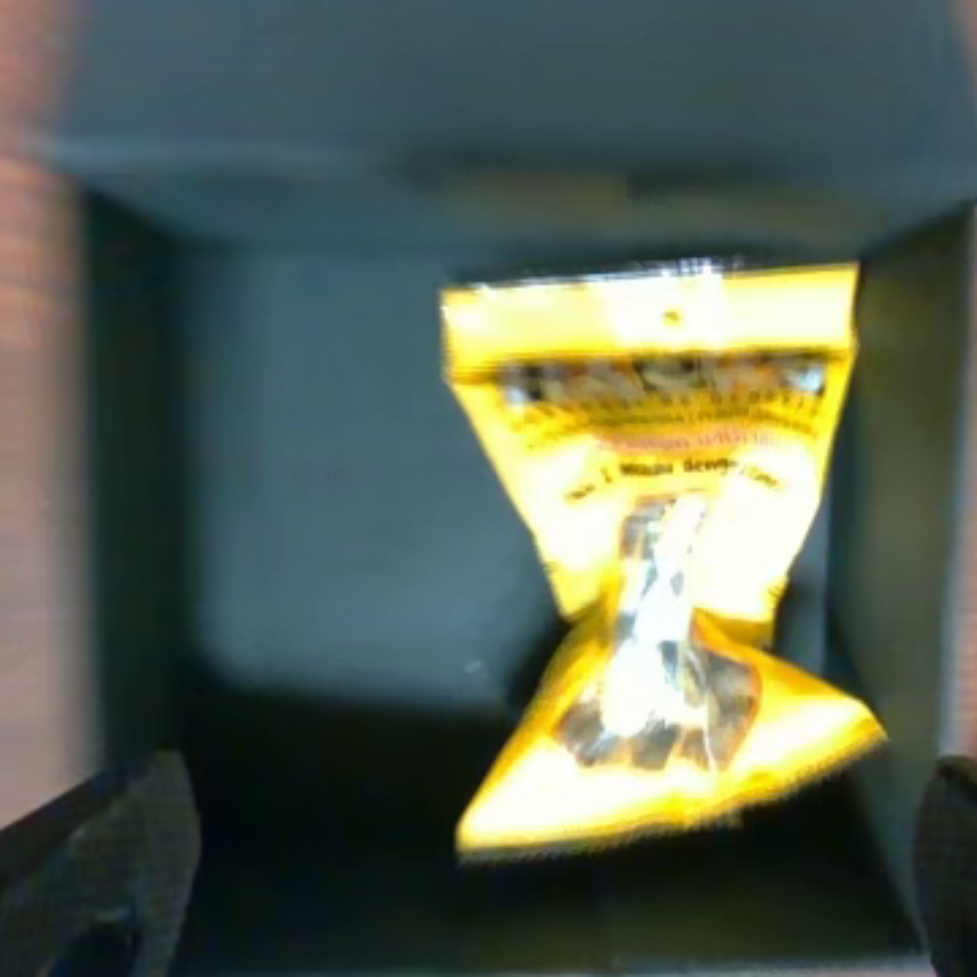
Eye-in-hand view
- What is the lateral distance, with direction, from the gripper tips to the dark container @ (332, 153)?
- left: 43 mm
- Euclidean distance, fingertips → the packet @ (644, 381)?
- 158 mm
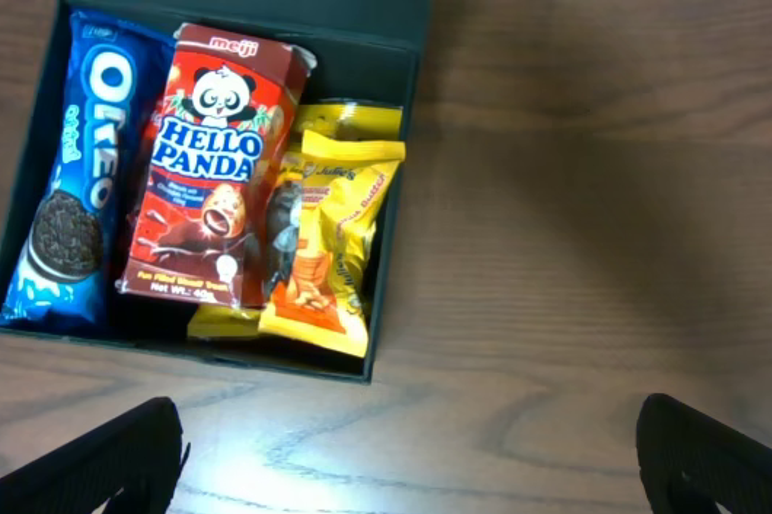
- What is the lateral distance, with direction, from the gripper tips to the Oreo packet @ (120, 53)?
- left: 155 mm
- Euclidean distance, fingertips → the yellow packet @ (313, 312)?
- 157 mm
